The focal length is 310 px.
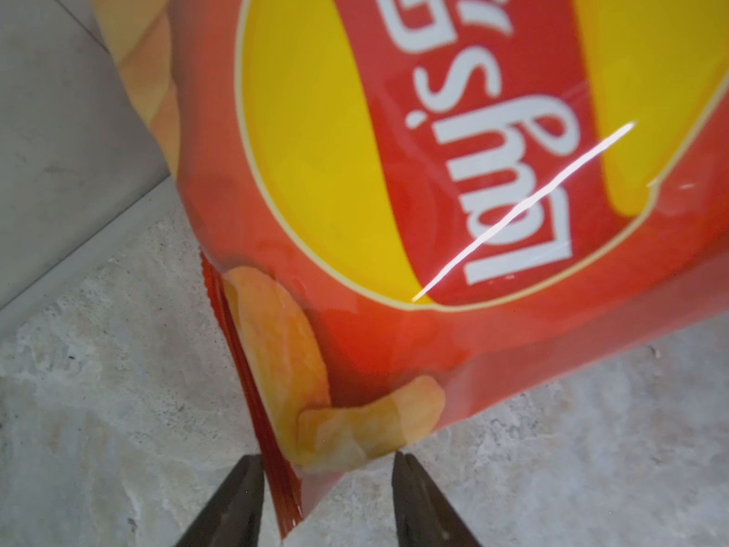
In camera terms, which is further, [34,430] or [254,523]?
[34,430]

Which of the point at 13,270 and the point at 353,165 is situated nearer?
the point at 353,165

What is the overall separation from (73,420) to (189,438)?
0.06 m

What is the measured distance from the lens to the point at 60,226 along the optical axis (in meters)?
0.13

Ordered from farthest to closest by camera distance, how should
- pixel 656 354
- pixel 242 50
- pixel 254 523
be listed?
pixel 656 354 → pixel 254 523 → pixel 242 50

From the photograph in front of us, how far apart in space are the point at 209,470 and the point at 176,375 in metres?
0.04

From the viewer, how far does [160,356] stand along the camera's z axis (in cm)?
12.5

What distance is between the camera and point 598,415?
0.373 feet

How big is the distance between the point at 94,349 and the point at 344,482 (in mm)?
122

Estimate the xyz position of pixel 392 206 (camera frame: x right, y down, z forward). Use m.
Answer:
(0.005, -0.013, 0.068)

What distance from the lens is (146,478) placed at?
0.12 metres

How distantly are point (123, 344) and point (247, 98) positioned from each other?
123mm

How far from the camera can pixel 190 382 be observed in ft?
0.40

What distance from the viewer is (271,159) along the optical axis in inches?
2.52

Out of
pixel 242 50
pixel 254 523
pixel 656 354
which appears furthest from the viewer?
pixel 656 354

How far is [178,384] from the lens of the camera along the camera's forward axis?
12.3 cm

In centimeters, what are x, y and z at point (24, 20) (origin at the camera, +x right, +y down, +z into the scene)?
(-10.1, -7.1, 8.5)

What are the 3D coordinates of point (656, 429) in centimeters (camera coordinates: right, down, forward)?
(9.5, 4.8, 11.2)

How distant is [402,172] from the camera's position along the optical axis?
6.6cm

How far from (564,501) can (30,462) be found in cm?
22.0

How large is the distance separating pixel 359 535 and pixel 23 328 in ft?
0.57

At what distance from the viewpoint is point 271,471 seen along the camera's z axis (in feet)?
0.28

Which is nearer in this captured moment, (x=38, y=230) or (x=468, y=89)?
(x=468, y=89)
